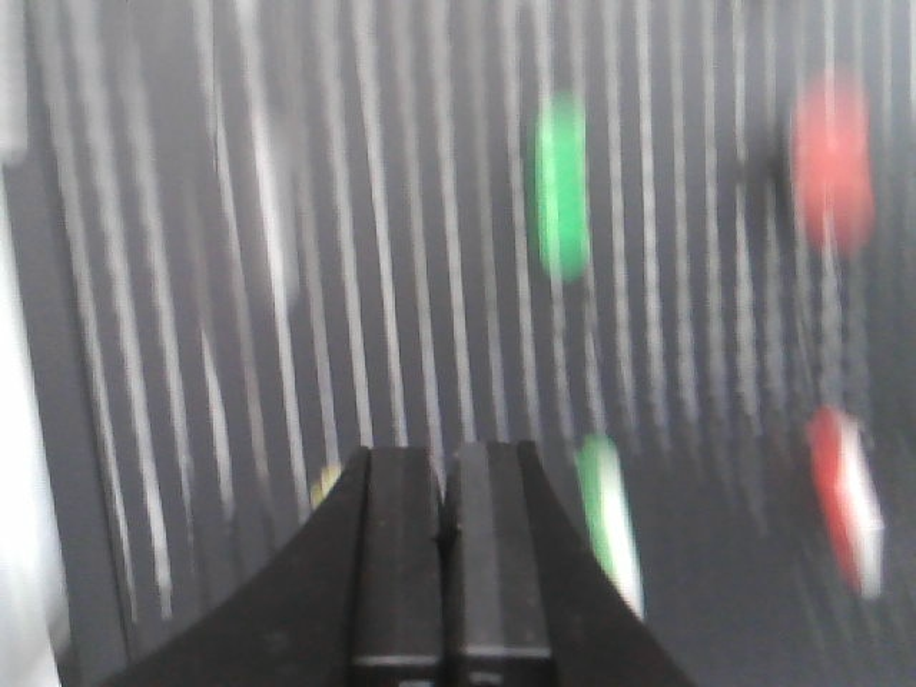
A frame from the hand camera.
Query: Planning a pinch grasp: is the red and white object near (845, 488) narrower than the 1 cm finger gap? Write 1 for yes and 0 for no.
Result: 0
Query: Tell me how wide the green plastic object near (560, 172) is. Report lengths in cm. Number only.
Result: 2.4
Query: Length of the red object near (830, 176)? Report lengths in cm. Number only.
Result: 8.4
